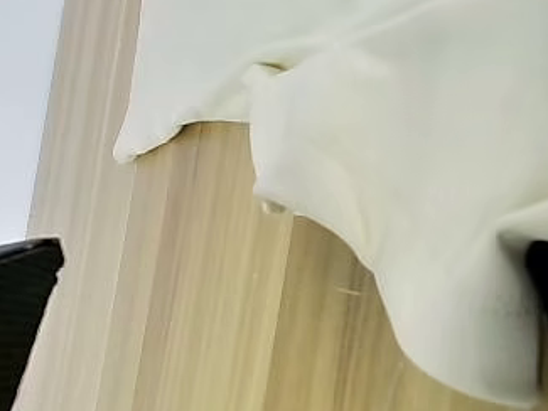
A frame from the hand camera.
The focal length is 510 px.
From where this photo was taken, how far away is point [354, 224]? The depth of point [354, 224] is 14.0cm.
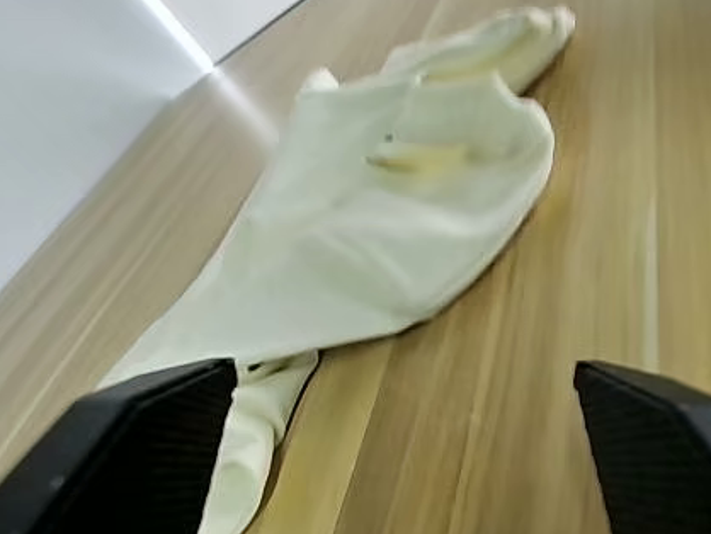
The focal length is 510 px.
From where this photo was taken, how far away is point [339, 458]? The depth of point [339, 458] is 18.4cm.
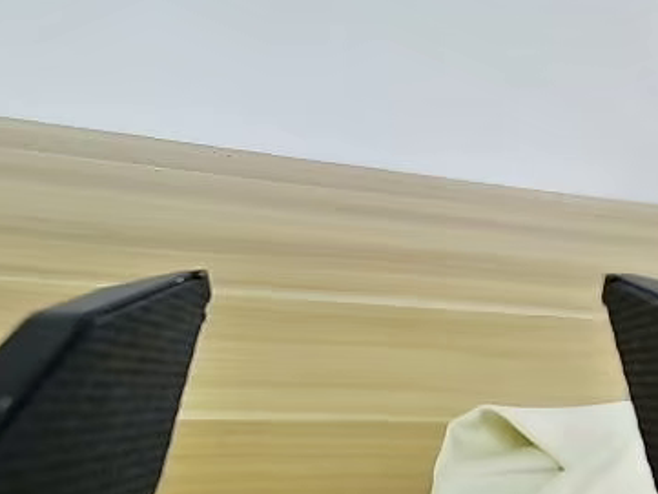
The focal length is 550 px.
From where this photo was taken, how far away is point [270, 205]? The depth of point [270, 205] is 49.6cm.
